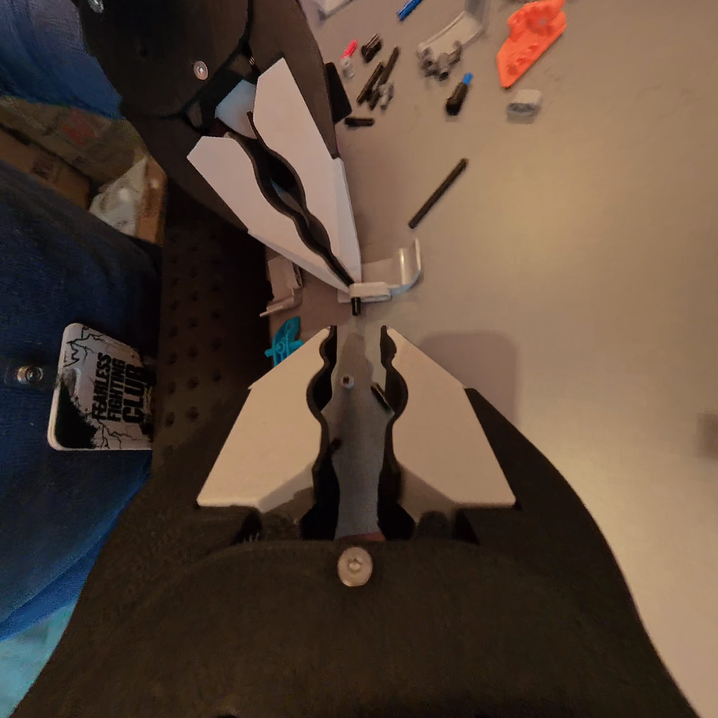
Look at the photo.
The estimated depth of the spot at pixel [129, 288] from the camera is 215 mm.
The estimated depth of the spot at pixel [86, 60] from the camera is 185 mm.
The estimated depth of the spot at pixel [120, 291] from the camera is 206 mm.
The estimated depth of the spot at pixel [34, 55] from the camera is 188 mm.
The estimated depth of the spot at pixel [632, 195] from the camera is 132 mm.
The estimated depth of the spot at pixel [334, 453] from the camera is 166 mm.
